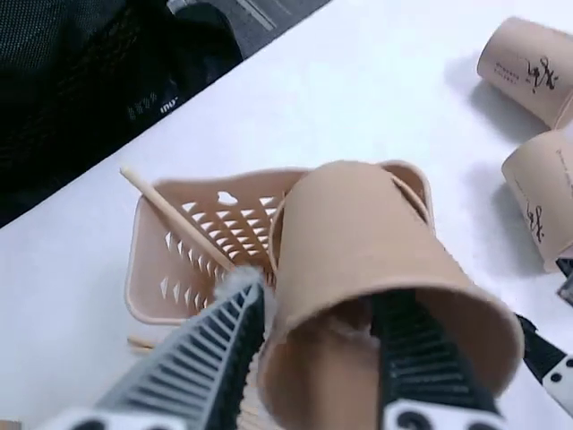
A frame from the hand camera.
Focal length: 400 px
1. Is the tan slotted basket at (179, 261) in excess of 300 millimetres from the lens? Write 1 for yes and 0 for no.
0
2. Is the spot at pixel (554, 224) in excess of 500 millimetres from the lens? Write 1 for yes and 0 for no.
0
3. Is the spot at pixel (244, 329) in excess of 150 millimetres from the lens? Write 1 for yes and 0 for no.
0
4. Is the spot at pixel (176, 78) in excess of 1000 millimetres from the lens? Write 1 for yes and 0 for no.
0
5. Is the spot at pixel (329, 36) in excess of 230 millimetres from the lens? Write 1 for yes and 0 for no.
1
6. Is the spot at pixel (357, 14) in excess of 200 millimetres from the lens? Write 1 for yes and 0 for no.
1
